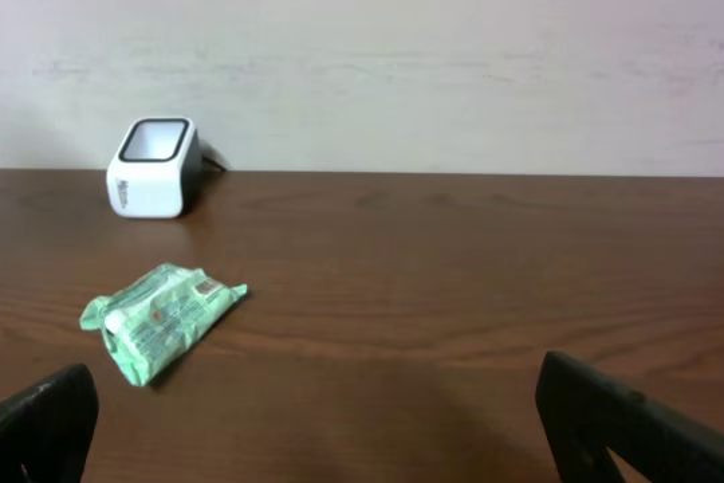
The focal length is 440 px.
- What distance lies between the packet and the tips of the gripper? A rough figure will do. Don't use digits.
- Two hundred forty-one millimetres.
